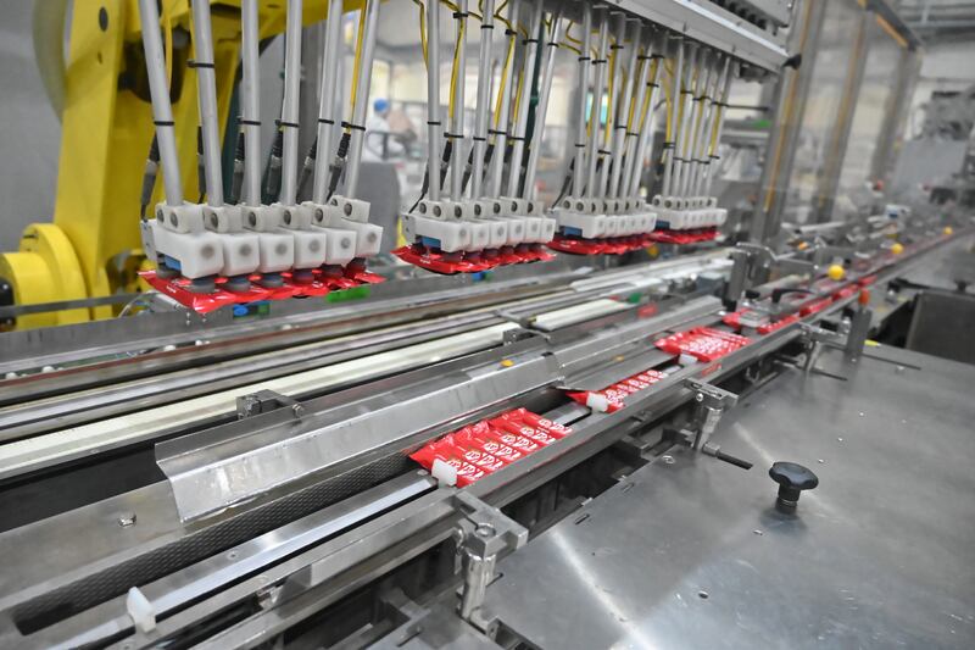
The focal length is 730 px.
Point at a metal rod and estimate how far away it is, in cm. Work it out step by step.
Location: (544, 104)
Opposite edges: (529, 199), (561, 6)
Size in pixels = √((561 - 529)² + (199 - 6)²) = 196 px
Actual size ≈ 31.1 cm
Distance = focal length · actual size / size in pixels = 730 · 31.1 / 196 = 115.8 cm
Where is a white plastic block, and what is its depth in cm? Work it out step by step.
Location: (189, 250)
Opposite edges: (152, 234), (222, 264)
Size in pixels = √((222 - 152)² + (264 - 234)²) = 76 px
Actual size ≈ 8.2 cm
Distance = focal length · actual size / size in pixels = 730 · 8.2 / 76 = 78.8 cm
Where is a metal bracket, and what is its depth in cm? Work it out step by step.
Location: (483, 551)
Opposite edges: (474, 626), (486, 504)
Size in pixels = √((486 - 474)² + (626 - 504)²) = 123 px
Actual size ≈ 12.6 cm
Distance = focal length · actual size / size in pixels = 730 · 12.6 / 123 = 74.8 cm
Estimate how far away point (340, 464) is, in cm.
86.5
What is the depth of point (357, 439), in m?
0.894
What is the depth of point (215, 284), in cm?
83.2
